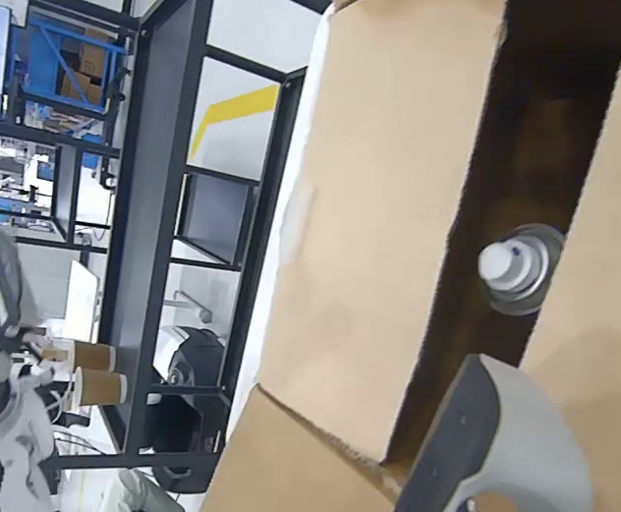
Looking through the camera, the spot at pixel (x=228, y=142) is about 240.3 cm away.
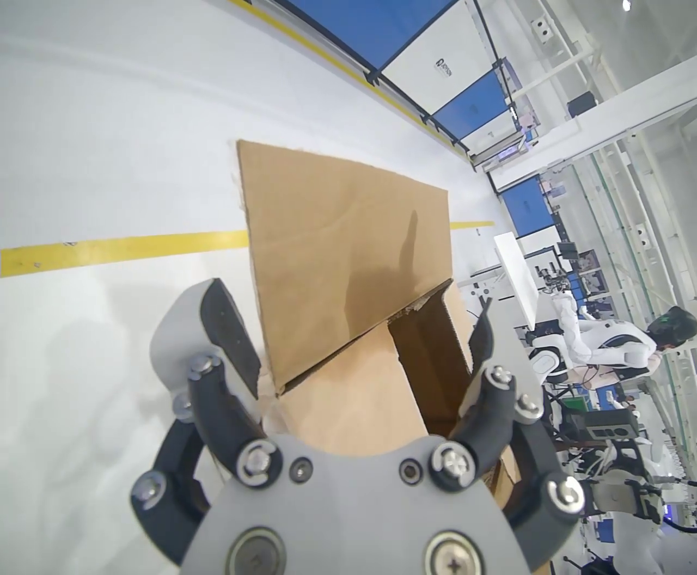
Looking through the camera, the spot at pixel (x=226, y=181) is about 105.5 cm away.
